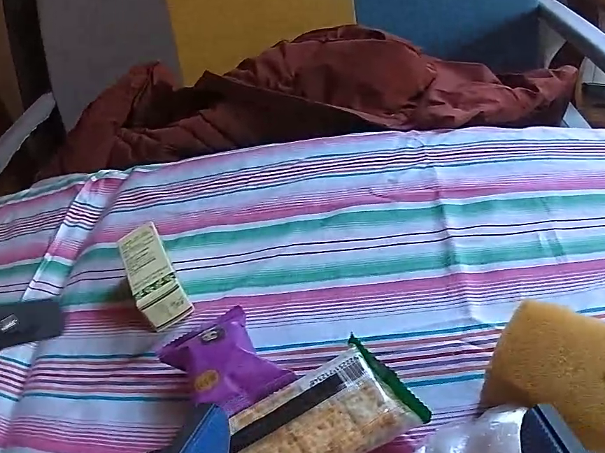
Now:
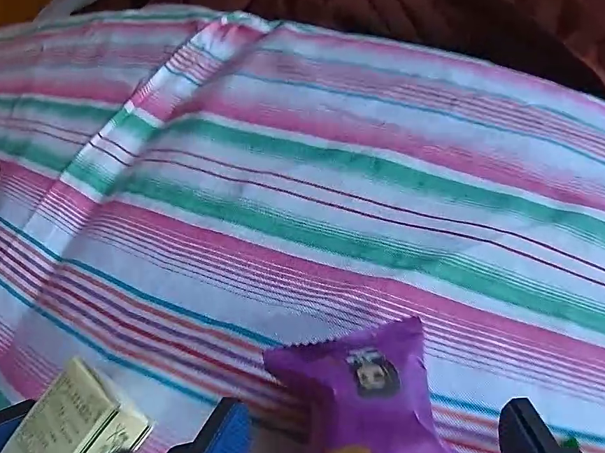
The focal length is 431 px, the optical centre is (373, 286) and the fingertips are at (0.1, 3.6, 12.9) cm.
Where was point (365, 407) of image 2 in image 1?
[208, 349]
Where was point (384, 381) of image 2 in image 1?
[217, 335]
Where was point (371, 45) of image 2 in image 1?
[193, 163]
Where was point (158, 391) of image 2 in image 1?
[109, 406]
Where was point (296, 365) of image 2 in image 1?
[172, 350]
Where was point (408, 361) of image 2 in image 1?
[231, 325]
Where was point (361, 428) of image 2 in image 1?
[208, 361]
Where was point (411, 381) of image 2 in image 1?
[234, 332]
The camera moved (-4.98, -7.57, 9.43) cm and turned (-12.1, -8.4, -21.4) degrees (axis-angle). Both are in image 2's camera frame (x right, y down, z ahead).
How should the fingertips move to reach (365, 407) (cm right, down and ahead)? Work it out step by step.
Same point in image 1: (208, 349)
Lens distortion: small
Corrected for the turn = (208, 349) rotated by (12.1, 8.4, 21.4) degrees = (281, 208)
Shift in y = 208 − 407 = -199 px
Pixels from centre = 208 − 286 = -78 px
Depth = (focal length × move down − pixels from centre × move ahead) / shift = (431 × (-7.57) − (-78) × 9.43) / (-199) = (-3262.67 − (-735.54)) / (-199) = -2527.13 / (-199) = 12.7 cm
Right of the camera = (x − centre x) × depth / focal length = (365 − 373) × 12.7 / 431 = -0.2 cm
Down from the camera = (y − centre y) × depth / focal length = (407 − 286) × 12.7 / 431 = 3.6 cm
Offset = (right, down, depth) − fingertips = (-0.2, 3.6, 12.7) − (0.1, 3.6, 12.9) = (-0.3, 0.0, -0.2) cm
Between the fingers? yes
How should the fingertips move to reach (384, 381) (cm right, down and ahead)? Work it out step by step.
Same point in image 1: (217, 335)
Lens distortion: small
Corrected for the turn = (217, 335) rotated by (12.1, 8.4, 21.4) degrees = (293, 198)
Shift in y = 198 − 381 = -183 px
Pixels from centre = 198 − 286 = -88 px
Depth = (focal length × move down − pixels from centre × move ahead) / shift = (431 × (-7.57) − (-88) × 9.43) / (-183) = (-3262.67 − (-829.84)) / (-183) = -2432.83 / (-183) = 13.3 cm
Right of the camera = (x − centre x) × depth / focal length = (384 − 373) × 13.3 / 431 = 0.3 cm
Down from the camera = (y − centre y) × depth / focal length = (381 − 286) × 13.3 / 431 = 2.9 cm
Offset = (right, down, depth) − fingertips = (0.3, 2.9, 13.3) − (0.1, 3.6, 12.9) = (0.2, -0.7, 0.4) cm
Between the fingers? maybe
